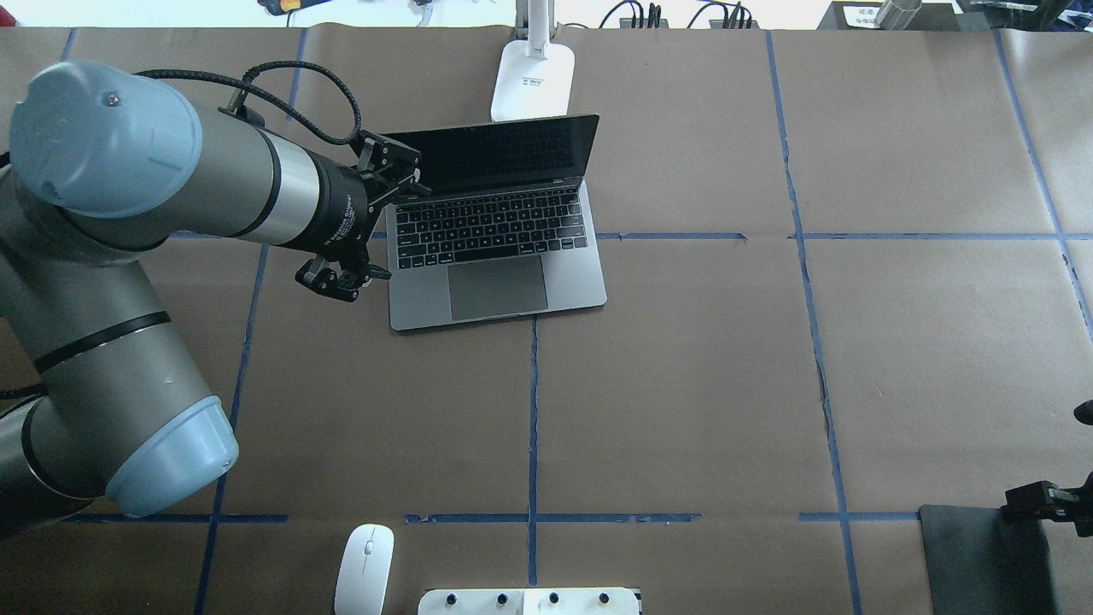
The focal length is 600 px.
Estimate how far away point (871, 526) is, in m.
0.758
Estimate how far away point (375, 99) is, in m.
0.982
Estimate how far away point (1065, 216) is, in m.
0.918
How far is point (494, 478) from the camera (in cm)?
77.3
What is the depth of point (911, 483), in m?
0.778
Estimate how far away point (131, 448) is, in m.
0.347
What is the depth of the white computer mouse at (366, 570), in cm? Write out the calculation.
Edge pixels: (341, 566), (390, 574)
Real size ≈ 5.8 cm
Apparent size = √((390 − 341)² + (574 − 566)²) = 50 px
Distance = focal length × real size ÷ apparent size = 600 × 5.8 ÷ 50 = 69.6 cm
